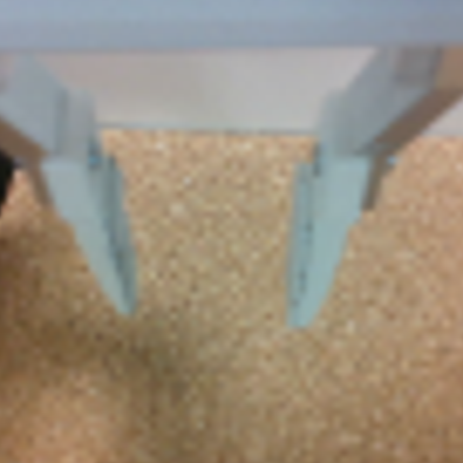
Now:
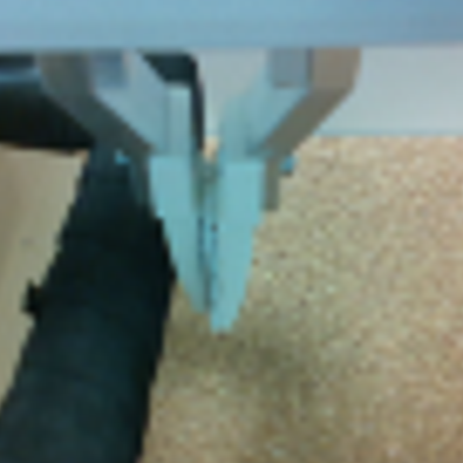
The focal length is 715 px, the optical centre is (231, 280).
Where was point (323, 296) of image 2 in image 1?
[206, 296]
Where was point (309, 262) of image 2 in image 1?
[196, 262]
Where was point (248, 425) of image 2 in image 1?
[113, 427]
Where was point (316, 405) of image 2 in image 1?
[184, 407]
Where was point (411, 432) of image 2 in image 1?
[276, 436]
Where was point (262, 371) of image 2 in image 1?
[134, 371]
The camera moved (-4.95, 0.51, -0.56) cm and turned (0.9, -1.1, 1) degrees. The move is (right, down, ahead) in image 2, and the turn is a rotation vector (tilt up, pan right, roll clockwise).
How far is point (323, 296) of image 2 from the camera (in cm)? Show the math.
Match in image 1: (206, 296)
Lens distortion: small
Corrected for the turn = (206, 296) rotated by (-0.9, 1.1, -1) degrees = (220, 308)
Disparity in x = 220 - 323 = -103 px
Pixels from centre = 220 - 231 = -11 px
Depth = (focal length * move right - pixels from centre * move ahead) / disparity = (715 * (-4.95) - (-11) * (-0.56)) / (-103) = (-3539.25 - 6.16) / (-103) = -3545.41 / (-103) = 34.4 cm
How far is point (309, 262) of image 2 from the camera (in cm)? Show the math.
Match in image 1: (196, 262)
Lens distortion: small
Corrected for the turn = (196, 262) rotated by (-0.9, 1.1, -1) degrees = (210, 274)
Disparity in x = 210 - 309 = -99 px
Pixels from centre = 210 - 231 = -21 px
Depth = (focal length * move right - pixels from centre * move ahead) / disparity = (715 * (-4.95) - (-21) * (-0.56)) / (-99) = (-3539.25 - 11.76) / (-99) = -3551.01 / (-99) = 35.9 cm
